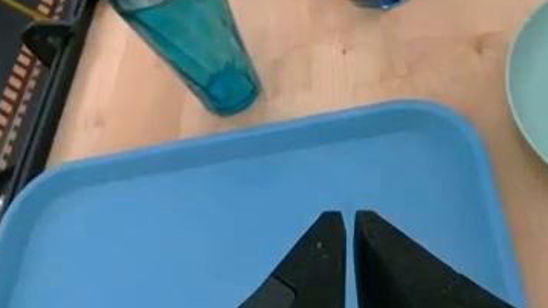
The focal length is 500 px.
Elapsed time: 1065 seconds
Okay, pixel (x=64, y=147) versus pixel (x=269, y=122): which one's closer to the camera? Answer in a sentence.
Pixel (x=269, y=122) is closer.
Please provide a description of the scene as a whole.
A blue tray with no objects on it rests on a light wooden surface, and two black gripper fingers extend over it from the bottom of the view. A translucent teal cup lies beyond the tray, and part of a pale green rounded dish is visible at the right edge. A black object appears at the upper left, and part of a dark blue object is visible at the top.
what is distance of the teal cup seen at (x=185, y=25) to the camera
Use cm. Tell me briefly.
Roughly 40.0 cm.
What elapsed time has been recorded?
The recorded elapsed time is 1065 seconds.
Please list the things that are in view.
A blue tray, a teal cup, part of a pale green rounded dish, part of a dark blue object, a black object at the left edge, and black gripper fingers are in view.
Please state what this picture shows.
The picture shows a robot gripper above a blue tray on a wooden surface, with a teal cup lying beyond the tray.
